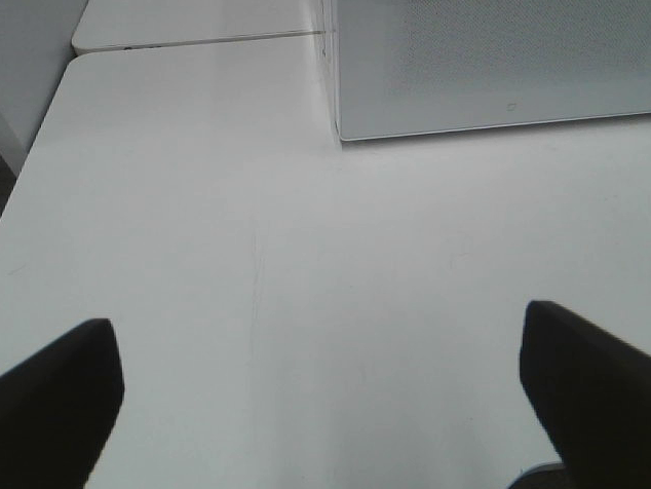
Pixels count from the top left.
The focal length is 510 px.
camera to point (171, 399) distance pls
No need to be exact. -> The distance from the camera to point (171, 399) is 38 cm.
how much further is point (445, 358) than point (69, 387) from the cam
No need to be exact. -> Point (445, 358) is farther from the camera than point (69, 387) by 29 cm.
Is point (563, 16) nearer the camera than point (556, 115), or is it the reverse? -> Between point (563, 16) and point (556, 115), the one closer to the camera is point (563, 16).
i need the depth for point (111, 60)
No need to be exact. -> From the viewpoint of this photo, point (111, 60) is 67 cm away.
